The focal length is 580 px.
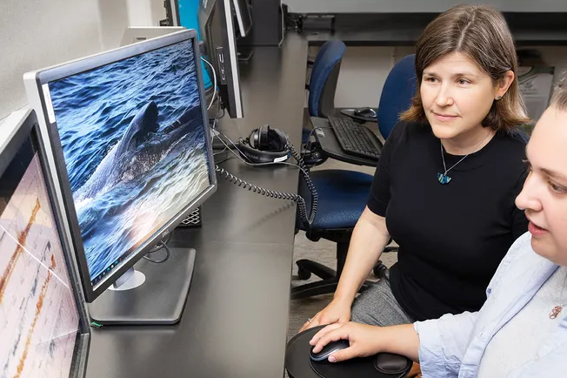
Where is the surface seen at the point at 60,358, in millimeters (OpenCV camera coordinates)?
(-251, 191, 654)

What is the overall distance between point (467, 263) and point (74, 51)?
1.31 m

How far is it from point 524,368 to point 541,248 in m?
0.19

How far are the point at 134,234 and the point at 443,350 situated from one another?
0.63 m

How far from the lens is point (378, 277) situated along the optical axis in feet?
8.27

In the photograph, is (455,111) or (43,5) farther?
(43,5)

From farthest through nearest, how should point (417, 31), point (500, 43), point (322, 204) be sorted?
1. point (417, 31)
2. point (322, 204)
3. point (500, 43)

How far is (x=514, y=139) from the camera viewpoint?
1.37 m

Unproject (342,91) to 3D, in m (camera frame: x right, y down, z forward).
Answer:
(0.50, -0.81, 4.95)

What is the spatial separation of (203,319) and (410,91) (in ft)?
5.32

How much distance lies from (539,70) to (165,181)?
4.32 m

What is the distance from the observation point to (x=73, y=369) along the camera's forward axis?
2.30ft

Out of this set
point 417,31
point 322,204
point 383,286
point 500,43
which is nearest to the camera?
point 500,43

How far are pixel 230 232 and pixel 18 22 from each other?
715mm

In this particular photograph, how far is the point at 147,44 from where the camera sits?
1020 mm

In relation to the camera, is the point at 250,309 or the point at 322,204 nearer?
the point at 250,309

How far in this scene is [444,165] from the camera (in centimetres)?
141

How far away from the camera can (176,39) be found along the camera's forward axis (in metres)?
1.12

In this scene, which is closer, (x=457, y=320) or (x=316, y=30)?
(x=457, y=320)

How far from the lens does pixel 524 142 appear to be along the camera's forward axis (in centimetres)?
137

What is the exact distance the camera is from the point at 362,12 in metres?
4.63

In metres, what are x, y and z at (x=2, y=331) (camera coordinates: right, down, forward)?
(-0.23, 0.12, 0.48)

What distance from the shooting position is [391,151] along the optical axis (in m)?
1.55
